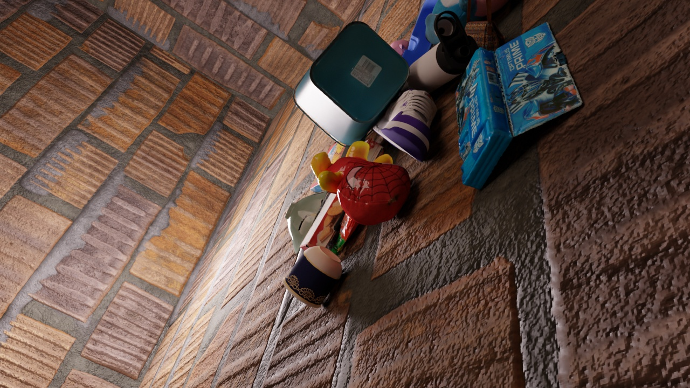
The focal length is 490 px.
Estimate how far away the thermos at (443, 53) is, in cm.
88.7
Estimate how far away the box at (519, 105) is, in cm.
67.8
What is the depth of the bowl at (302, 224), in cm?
118.6
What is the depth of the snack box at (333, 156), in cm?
127.9
